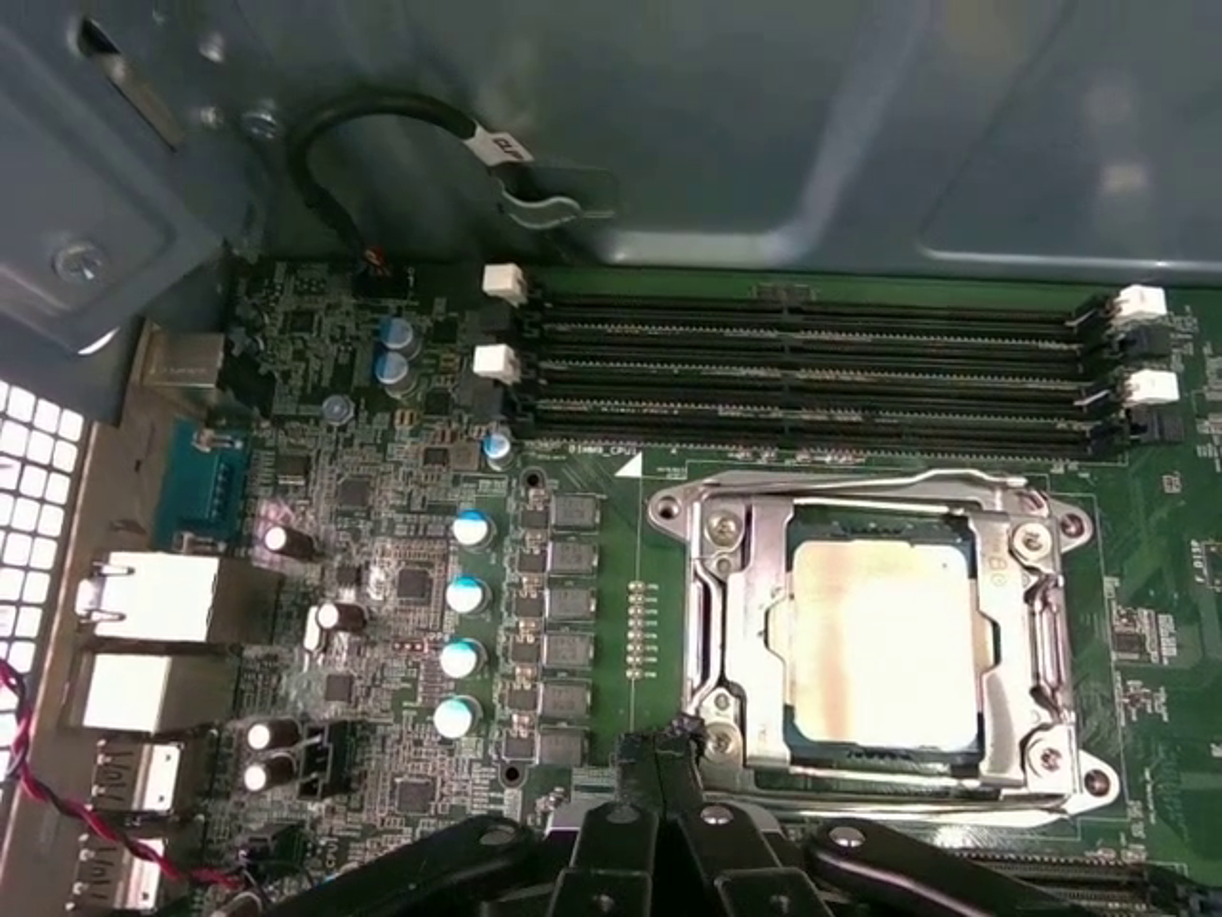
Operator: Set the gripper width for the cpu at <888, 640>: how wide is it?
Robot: 1.7 inches
